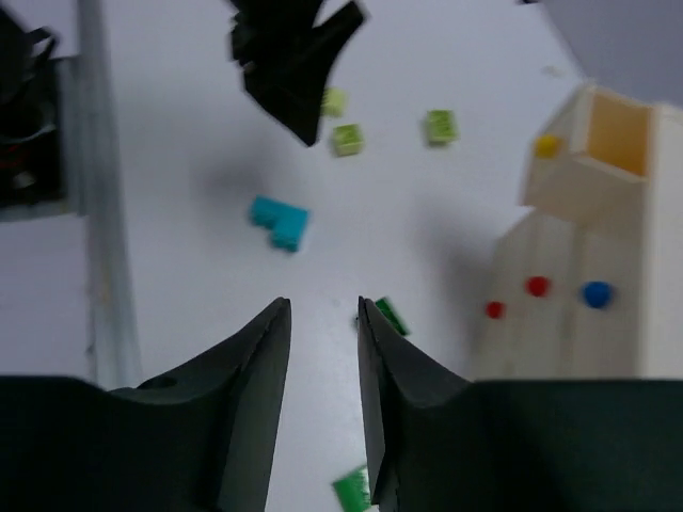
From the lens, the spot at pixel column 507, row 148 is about 22.3 in away.
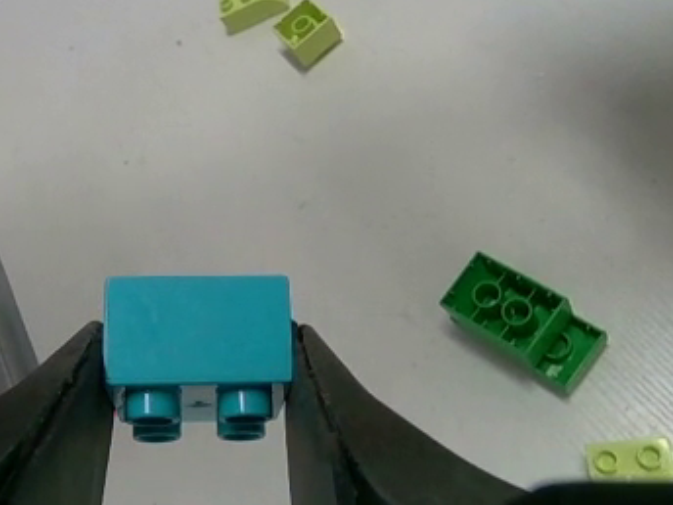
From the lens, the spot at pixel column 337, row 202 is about 18.0 in away.
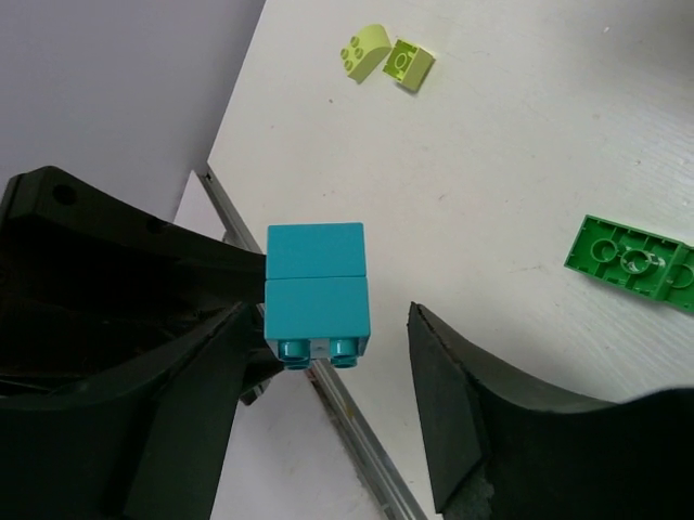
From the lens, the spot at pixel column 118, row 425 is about 2.6 in away.
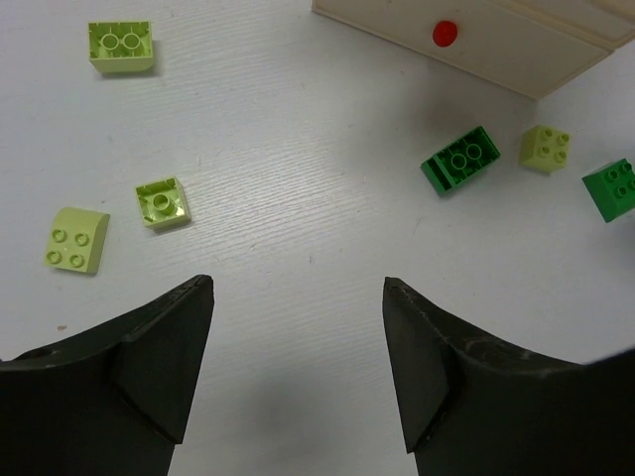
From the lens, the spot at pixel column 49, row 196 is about 12.0 in away.
